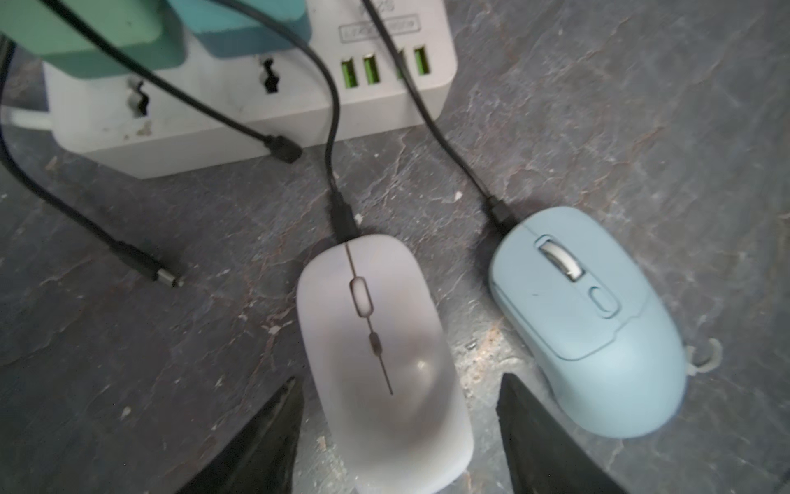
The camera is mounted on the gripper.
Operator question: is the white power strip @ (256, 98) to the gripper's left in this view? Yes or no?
yes
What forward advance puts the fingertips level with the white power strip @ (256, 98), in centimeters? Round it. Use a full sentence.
The forward offset of the white power strip @ (256, 98) from the gripper's fingertips along the gripper's axis is 6 centimeters.
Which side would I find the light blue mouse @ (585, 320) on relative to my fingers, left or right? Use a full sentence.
The side of the gripper that the light blue mouse @ (585, 320) is on is the right.
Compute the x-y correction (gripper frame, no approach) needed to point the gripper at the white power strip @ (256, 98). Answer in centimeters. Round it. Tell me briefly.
Move 6 centimeters left and 9 centimeters up.
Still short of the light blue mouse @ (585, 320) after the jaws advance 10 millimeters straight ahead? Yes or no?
yes
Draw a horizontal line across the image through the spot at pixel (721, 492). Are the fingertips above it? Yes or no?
Yes.
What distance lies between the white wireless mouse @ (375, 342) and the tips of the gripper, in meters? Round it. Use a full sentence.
Measured at the fingertips, my distance to the white wireless mouse @ (375, 342) is 0.02 meters.
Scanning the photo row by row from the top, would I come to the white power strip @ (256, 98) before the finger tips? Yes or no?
Yes.
